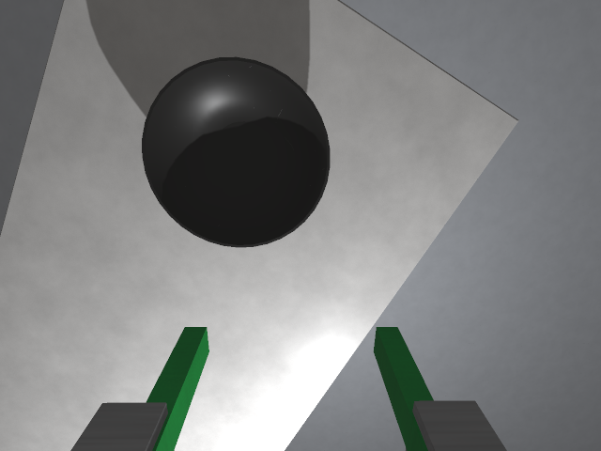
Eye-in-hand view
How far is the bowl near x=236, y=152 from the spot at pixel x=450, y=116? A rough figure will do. 10 in
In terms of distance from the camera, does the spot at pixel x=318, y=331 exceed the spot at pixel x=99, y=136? yes
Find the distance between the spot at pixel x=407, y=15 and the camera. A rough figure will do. 45 in
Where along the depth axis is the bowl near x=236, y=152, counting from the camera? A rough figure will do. 15 in
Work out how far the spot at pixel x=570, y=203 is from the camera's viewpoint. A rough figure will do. 54 in
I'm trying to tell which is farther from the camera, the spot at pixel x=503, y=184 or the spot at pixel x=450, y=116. the spot at pixel x=503, y=184
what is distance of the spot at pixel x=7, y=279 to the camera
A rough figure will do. 16 in
